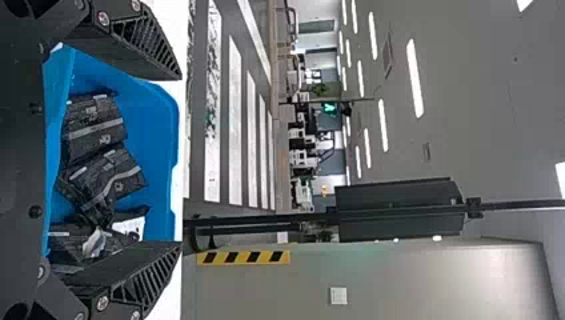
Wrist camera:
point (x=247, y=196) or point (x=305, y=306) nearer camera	point (x=305, y=306)
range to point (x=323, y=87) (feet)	25.0
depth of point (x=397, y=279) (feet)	7.3
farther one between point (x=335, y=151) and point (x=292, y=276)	point (x=335, y=151)
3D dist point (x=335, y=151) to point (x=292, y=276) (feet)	19.9
